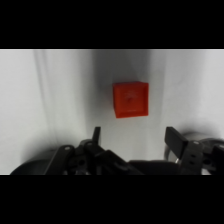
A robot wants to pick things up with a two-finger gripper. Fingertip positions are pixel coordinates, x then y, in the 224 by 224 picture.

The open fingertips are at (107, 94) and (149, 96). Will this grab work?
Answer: Yes

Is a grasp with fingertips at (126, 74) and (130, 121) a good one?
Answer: Yes

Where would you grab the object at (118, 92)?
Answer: [[106, 101], [151, 96]]

